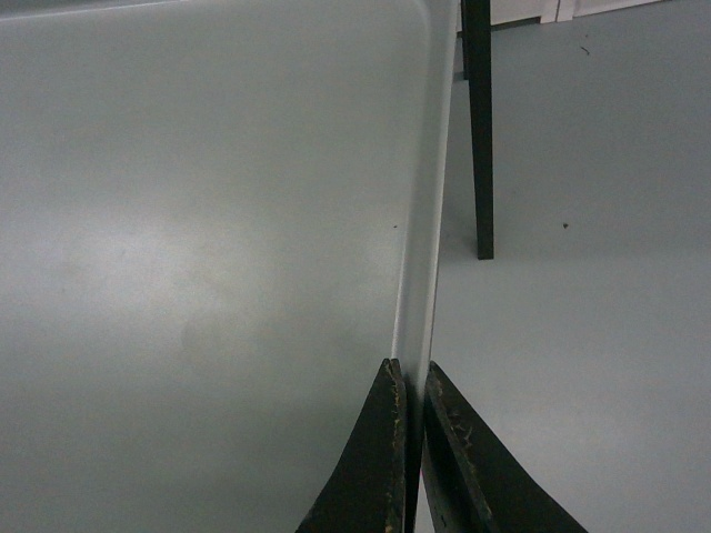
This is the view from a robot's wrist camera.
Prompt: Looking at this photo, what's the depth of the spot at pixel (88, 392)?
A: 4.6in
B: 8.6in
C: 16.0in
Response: A

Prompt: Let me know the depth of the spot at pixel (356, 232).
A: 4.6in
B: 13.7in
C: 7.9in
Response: A

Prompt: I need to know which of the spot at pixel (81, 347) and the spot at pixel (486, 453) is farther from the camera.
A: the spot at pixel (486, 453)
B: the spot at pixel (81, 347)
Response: B

